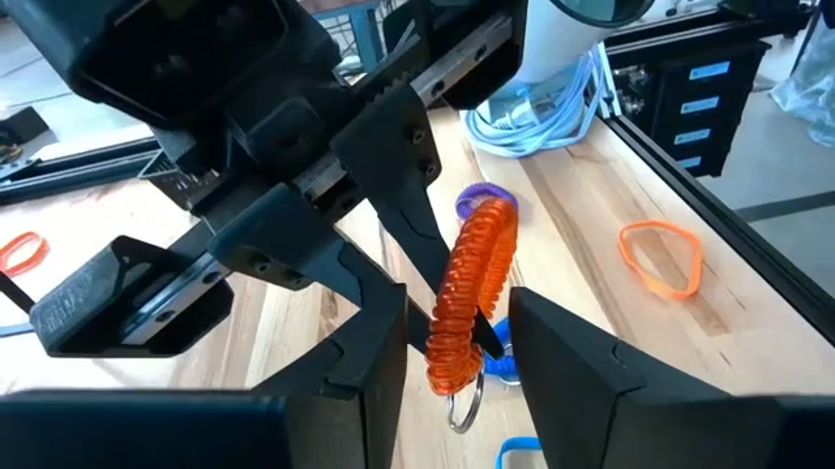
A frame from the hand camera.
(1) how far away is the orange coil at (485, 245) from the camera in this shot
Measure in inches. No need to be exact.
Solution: 4 in
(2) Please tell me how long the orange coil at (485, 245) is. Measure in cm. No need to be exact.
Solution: 5 cm
